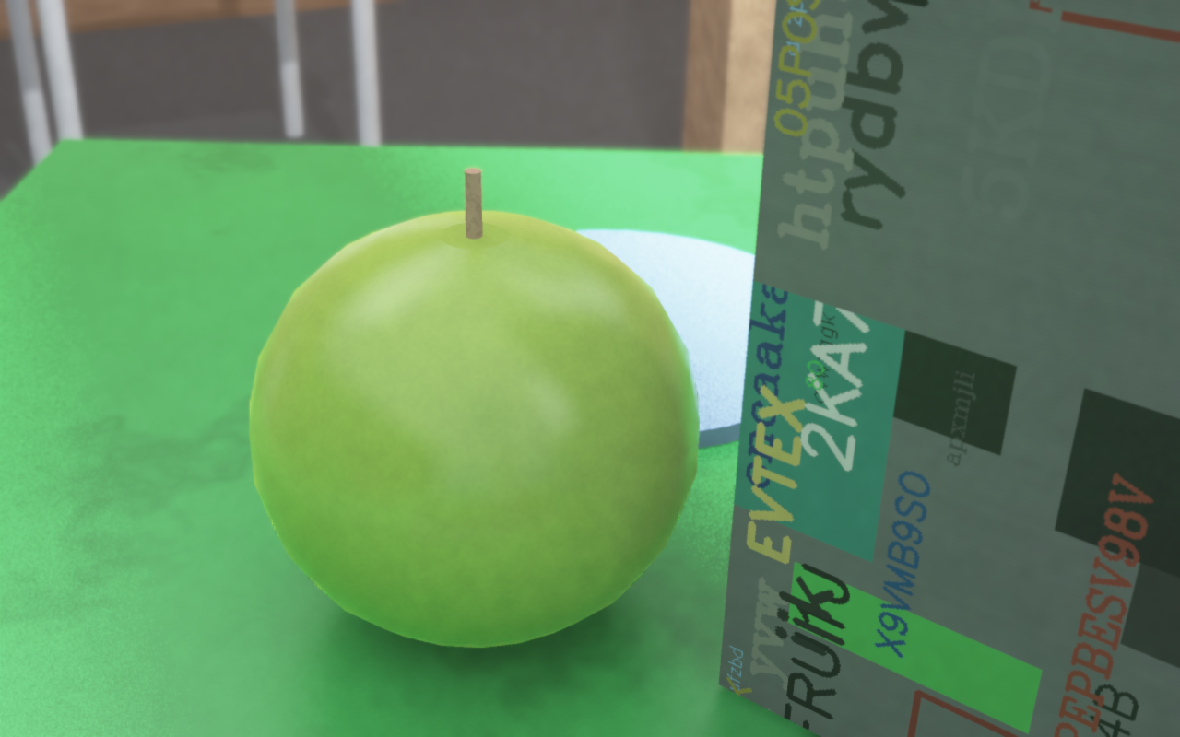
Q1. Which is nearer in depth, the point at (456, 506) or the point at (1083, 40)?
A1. That's the point at (1083, 40).

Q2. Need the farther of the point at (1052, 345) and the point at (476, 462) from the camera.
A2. That's the point at (476, 462).

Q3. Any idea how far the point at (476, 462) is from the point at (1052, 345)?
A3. approx 0.075 m

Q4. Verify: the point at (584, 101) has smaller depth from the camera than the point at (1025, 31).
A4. no

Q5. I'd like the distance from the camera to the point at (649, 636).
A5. Close to 0.235 m.

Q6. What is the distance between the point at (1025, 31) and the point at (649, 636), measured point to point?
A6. ~0.118 m

